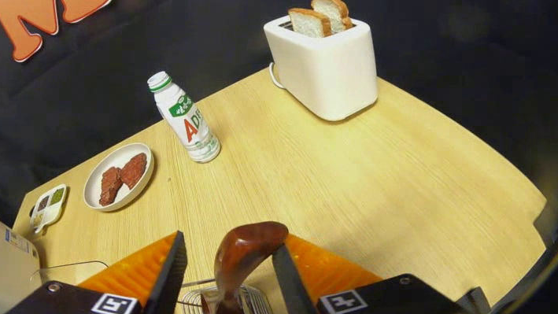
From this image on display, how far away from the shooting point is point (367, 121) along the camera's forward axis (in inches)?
16.00

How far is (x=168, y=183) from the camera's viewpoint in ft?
1.466

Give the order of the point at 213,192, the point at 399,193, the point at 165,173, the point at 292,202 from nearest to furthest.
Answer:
the point at 399,193
the point at 292,202
the point at 213,192
the point at 165,173

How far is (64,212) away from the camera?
1.522 ft

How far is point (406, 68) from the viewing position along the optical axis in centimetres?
78.8

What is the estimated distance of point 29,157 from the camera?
60.4 cm

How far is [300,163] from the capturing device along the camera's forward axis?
0.392 m

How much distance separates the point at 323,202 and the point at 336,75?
0.198 metres

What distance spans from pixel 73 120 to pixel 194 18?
53.5 centimetres

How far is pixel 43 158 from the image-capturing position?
2.083 ft

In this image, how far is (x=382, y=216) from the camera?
287 mm

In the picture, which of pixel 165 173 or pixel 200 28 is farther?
pixel 200 28

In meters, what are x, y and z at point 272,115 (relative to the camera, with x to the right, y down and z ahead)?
(-0.012, -0.095, 0.502)

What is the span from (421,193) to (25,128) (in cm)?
107.6

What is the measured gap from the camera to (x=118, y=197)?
448 mm

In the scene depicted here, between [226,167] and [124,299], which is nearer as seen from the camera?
[124,299]

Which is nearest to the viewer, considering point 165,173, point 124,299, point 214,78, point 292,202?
point 124,299

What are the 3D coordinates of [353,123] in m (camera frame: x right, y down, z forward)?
(0.130, -0.061, 0.415)

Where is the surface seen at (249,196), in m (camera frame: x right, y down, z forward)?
(-0.043, 0.068, 0.376)

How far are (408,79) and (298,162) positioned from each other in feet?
2.319

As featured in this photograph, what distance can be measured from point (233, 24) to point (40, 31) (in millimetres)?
571

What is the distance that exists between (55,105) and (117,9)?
401 mm

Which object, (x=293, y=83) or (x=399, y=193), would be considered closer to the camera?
(x=399, y=193)
